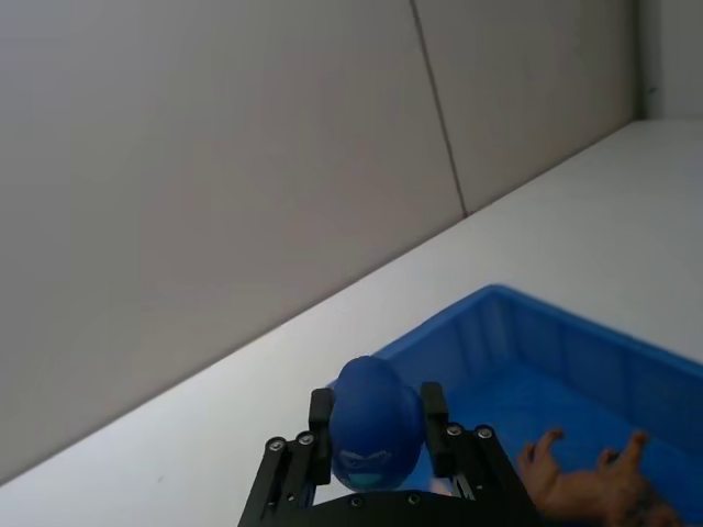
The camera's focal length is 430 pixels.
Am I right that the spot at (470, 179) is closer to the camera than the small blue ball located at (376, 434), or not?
No

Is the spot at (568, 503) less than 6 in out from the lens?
No

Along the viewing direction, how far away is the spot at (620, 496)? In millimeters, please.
220 mm

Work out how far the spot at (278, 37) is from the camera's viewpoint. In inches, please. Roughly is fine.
19 in

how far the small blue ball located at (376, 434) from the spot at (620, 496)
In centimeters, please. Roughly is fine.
16 cm

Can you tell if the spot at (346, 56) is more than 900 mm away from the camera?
No

